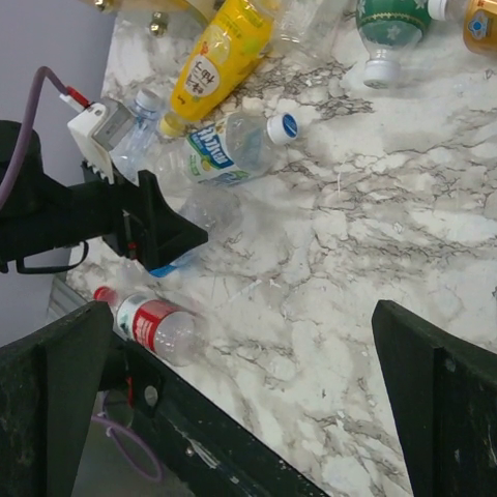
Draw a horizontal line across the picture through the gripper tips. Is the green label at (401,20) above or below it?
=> above
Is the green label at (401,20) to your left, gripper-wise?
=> no
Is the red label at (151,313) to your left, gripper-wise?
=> yes
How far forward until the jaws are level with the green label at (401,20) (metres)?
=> approximately 0.295m
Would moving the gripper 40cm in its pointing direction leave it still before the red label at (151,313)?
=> no
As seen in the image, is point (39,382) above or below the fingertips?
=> below
